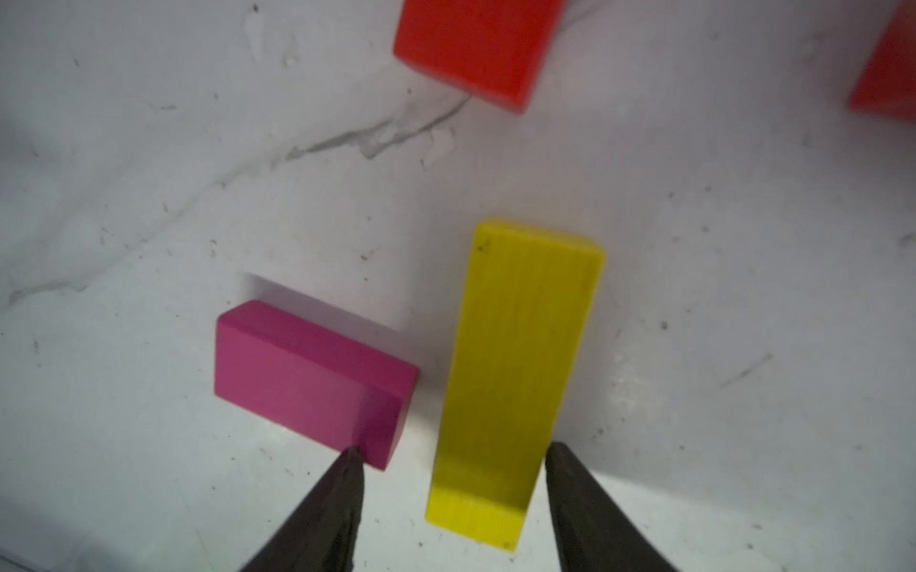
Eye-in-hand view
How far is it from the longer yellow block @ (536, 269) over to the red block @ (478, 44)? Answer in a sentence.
The vector from the longer yellow block @ (536, 269) to the red block @ (478, 44) has a length of 4.3 cm.

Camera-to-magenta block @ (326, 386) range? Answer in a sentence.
The estimated depth of the magenta block @ (326, 386) from the camera is 9.2 cm.

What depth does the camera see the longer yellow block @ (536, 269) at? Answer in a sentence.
The estimated depth of the longer yellow block @ (536, 269) from the camera is 7.0 cm.

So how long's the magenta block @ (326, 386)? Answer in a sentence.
The maximum extent of the magenta block @ (326, 386) is roughly 6.1 cm.

